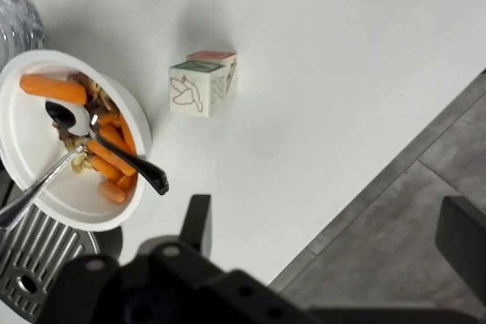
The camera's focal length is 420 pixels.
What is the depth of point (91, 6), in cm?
34.9
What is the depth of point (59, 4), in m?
0.36
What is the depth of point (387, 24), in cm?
27.4
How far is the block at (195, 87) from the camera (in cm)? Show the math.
Actual size: about 3.9 cm
Edge pixels: (170, 85), (225, 91)
Size in the image = sqrt((225 - 170)^2 + (91 - 85)^2) = 55 px
Depth = focal length * actual size / size in the image = 420 * 3.9 / 55 = 29.8 cm
